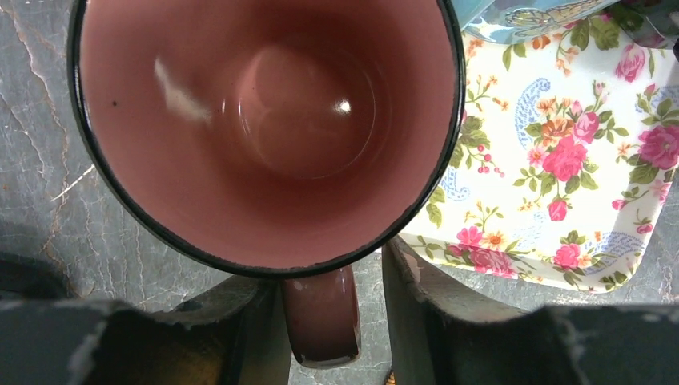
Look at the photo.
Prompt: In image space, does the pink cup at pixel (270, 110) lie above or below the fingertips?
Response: above

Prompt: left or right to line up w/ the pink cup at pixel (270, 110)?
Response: left

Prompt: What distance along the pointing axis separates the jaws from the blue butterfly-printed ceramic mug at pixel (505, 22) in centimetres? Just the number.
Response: 7.7

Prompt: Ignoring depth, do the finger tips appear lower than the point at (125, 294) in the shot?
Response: no

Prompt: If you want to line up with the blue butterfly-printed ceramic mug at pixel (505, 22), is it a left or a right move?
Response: right

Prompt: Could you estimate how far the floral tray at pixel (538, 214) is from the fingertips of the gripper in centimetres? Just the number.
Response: 13.3

